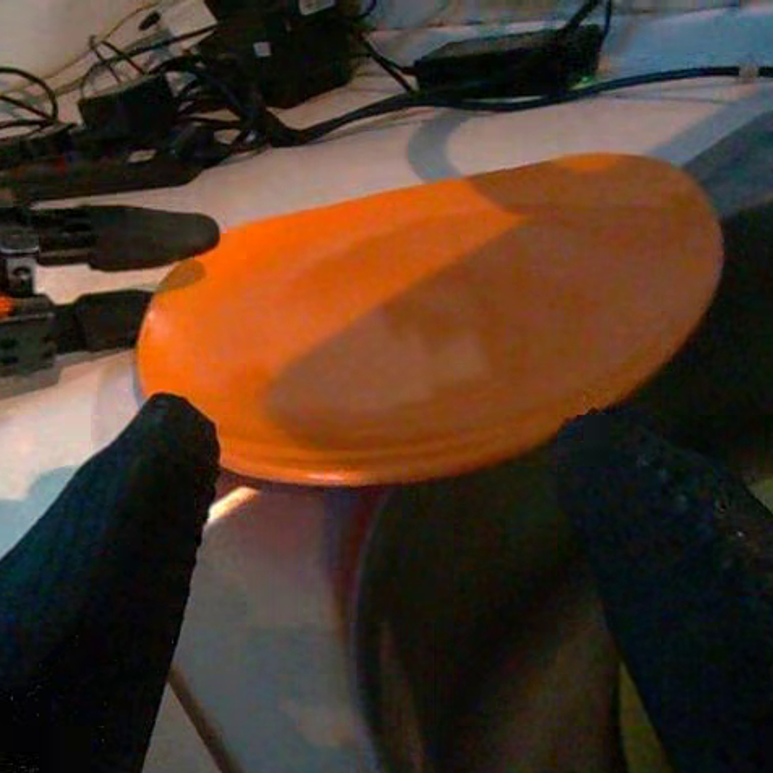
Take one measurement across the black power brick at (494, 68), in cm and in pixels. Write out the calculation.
Actual span ≈ 13.5 cm
Endpoints: (416, 78), (598, 55)
Apparent span = √((598 − 416)² + (78 − 55)²) = 183 px
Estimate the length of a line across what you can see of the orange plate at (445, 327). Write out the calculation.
Actual span ≈ 19.6 cm
Endpoints: (142, 388), (718, 273)
Apparent span = √((718 − 142)² + (388 − 273)²) = 587 px
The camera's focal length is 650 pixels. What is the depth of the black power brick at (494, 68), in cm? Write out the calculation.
Distance from the camera = focal length × actual span / apparent span = 650 × 13.5 / 183 = 48.0 cm
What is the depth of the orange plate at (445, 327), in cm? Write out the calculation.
Distance from the camera = focal length × actual span / apparent span = 650 × 19.6 / 587 = 21.7 cm
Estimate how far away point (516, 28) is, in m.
0.484
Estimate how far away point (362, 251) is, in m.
0.288
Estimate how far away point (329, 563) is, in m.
0.168
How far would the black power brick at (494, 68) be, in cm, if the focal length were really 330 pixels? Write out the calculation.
Distance from the camera = focal length × actual span / apparent span = 330 × 13.5 / 183 = 24.3 cm
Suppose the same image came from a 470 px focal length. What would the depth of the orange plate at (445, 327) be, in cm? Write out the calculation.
Distance from the camera = focal length × actual span / apparent span = 470 × 19.6 / 587 = 15.7 cm
